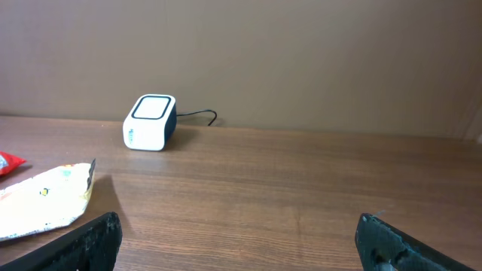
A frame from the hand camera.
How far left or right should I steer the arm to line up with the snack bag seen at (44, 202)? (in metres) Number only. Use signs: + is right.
-0.25
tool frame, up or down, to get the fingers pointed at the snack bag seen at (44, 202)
down
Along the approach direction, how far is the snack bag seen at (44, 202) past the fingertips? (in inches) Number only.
7
